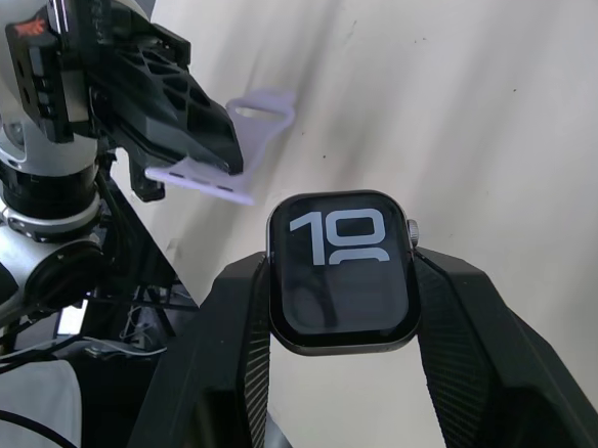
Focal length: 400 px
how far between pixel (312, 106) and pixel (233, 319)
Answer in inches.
Around 8.4 in, point to point.
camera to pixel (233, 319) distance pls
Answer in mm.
Roughly 69 mm.
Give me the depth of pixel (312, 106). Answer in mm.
260 mm, roughly.
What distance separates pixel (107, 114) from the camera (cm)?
Approximately 14.0 cm.
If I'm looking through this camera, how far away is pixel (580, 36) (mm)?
Somewhere near 142 mm.
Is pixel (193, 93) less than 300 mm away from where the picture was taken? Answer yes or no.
Yes
